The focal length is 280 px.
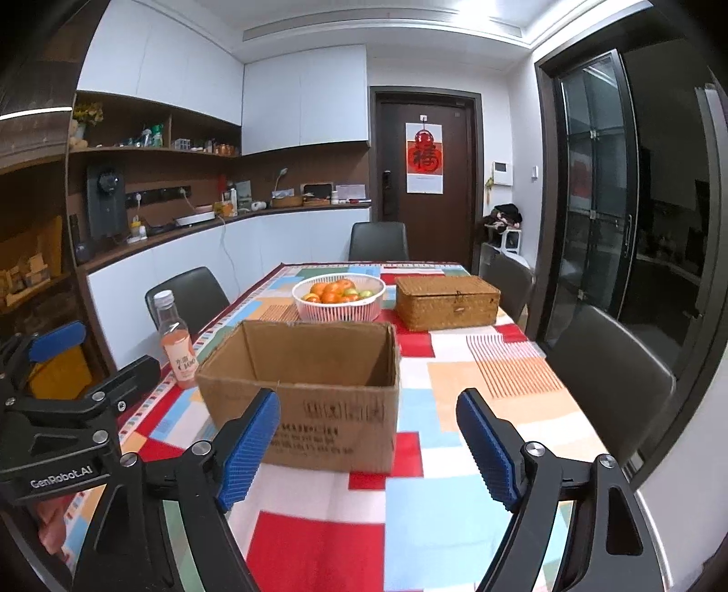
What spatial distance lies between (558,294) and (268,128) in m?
2.508

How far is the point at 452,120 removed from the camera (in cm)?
204.1

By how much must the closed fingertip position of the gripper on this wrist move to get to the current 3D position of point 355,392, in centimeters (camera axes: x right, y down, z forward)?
(-1.4, 3.8, 13.1)

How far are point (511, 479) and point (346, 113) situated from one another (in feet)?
7.322

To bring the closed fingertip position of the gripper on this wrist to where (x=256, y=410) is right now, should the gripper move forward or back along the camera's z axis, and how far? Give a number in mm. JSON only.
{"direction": "back", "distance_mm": 29}

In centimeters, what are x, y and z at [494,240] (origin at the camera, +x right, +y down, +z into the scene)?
(106.7, -62.3, 214.5)

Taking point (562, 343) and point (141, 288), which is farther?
point (141, 288)

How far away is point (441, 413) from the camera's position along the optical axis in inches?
16.72

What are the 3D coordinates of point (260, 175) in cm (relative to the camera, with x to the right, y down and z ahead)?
(-96.2, -123.6, 215.9)

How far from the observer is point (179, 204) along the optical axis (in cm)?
155.6

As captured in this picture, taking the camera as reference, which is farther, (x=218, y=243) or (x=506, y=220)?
(x=506, y=220)

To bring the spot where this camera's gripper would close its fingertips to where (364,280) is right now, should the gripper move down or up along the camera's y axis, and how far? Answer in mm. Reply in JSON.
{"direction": "up", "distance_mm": 139}

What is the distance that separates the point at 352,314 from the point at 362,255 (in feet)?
3.945

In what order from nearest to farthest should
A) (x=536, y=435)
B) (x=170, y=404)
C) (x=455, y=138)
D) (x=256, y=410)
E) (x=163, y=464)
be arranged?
(x=163, y=464) → (x=256, y=410) → (x=536, y=435) → (x=170, y=404) → (x=455, y=138)

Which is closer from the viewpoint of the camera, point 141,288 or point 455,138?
point 141,288

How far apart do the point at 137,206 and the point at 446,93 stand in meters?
2.470

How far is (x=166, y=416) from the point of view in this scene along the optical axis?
0.392 meters

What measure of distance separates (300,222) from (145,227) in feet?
3.865

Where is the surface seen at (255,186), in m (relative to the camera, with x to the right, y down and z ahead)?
(-1.011, -1.144, 2.201)

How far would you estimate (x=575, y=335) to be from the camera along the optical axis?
0.562m

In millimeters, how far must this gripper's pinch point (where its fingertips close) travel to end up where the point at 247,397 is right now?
205

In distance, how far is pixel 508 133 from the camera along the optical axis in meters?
1.893

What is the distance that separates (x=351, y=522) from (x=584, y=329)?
25.61 inches

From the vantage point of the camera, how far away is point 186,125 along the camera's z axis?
4.226 ft

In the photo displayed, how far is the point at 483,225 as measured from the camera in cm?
223.4

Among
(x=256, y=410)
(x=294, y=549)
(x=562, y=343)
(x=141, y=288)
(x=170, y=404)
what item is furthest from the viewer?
(x=141, y=288)

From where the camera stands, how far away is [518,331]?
2.159ft
